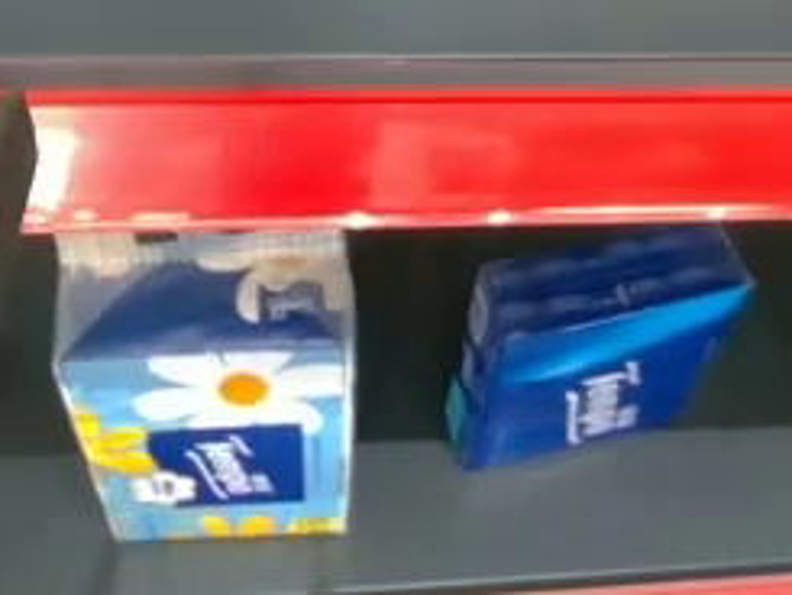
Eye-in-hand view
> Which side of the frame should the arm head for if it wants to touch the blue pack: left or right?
right
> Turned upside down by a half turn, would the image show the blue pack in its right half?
no
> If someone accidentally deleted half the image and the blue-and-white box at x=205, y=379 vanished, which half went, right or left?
left
